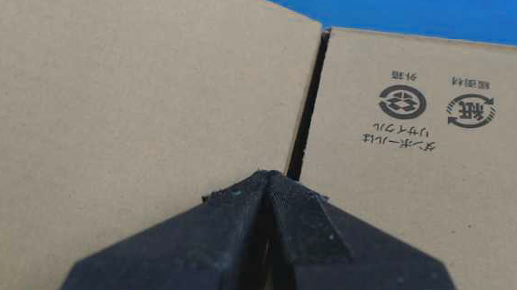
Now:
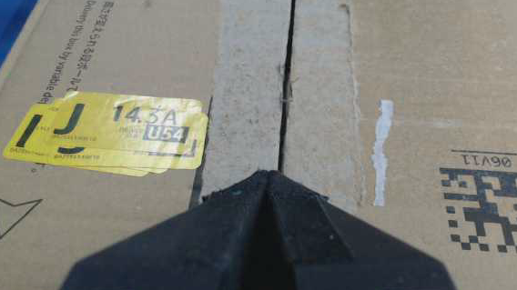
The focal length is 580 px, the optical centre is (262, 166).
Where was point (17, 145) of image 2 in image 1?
out of view
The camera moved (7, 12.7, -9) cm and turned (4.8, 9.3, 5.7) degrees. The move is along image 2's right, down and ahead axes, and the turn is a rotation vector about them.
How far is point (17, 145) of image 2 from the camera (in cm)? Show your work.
In image 1: out of view, so can't triangulate
Depth ≈ 18.4 cm
